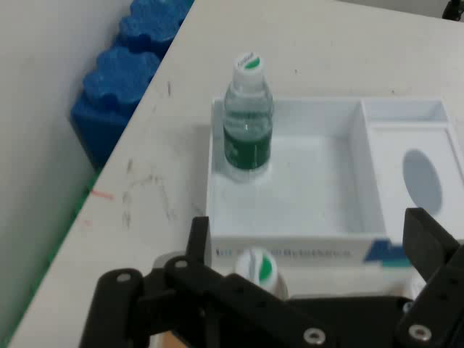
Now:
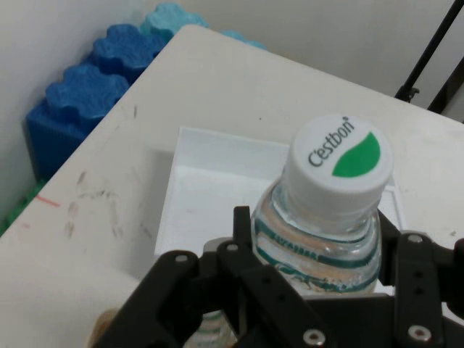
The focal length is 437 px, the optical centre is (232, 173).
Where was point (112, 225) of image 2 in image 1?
[164, 208]
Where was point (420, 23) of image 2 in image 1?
out of view
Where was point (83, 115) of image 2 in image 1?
[121, 101]
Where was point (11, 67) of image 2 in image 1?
[45, 68]
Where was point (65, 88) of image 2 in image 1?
[100, 77]
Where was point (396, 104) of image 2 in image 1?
[446, 25]
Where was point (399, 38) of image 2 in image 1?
out of view
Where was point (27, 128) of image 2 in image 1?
[75, 122]
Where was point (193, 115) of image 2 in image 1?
[227, 81]
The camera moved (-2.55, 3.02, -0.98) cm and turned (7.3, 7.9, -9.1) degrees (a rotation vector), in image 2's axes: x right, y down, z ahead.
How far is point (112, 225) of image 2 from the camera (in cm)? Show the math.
Same point in image 1: (164, 208)
Lens distortion: small
Corrected for the turn = (164, 208) rotated by (-7.3, -7.9, 9.1) degrees = (89, 250)
Parallax in y = 250 - 225 = 25 px
Pixels from centre = 250 - 173 = 77 px
Depth = (focal length × move down - pixels from centre × move ahead) / parallax = (437 × 3.02 - 77 × (-0.98)) / 25 = (1319.74 - (-75.46)) / 25 = 1395.2 / 25 = 55.8 cm
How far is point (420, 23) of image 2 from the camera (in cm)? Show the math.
Same point in image 1: out of view, so can't triangulate
Depth ≈ 108.8 cm
